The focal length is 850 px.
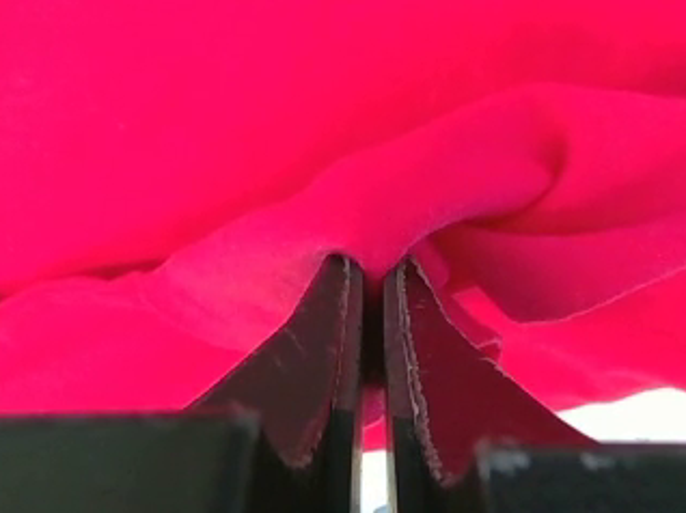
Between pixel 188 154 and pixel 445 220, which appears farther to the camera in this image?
pixel 188 154

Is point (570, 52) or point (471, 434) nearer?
point (471, 434)

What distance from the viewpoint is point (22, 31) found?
28.5cm

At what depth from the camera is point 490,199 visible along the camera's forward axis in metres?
0.18

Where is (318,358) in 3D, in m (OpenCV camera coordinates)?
(-0.003, 0.011, 0.098)

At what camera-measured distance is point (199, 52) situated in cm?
27.3

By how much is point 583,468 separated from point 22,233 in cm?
30.0

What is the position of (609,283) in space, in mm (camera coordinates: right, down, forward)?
(60, 6, 191)

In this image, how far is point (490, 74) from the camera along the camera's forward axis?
0.26 metres

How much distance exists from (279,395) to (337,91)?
19.2 cm

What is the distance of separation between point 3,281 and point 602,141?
0.725ft

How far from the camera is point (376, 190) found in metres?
0.17

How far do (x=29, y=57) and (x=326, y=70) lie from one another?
0.10 m

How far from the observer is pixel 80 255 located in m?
0.30

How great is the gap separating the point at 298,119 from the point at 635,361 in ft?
0.41

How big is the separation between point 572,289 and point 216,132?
0.14 m

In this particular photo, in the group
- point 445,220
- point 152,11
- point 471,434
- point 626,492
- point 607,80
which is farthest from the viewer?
point 152,11

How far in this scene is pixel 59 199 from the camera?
300mm

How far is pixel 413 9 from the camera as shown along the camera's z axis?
0.838 feet

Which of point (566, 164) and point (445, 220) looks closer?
point (445, 220)

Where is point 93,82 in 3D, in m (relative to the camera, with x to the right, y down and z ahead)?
(-0.084, -0.059, 0.285)

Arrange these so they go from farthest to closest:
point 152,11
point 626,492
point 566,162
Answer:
point 152,11, point 566,162, point 626,492

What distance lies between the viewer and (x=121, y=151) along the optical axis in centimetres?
29.0
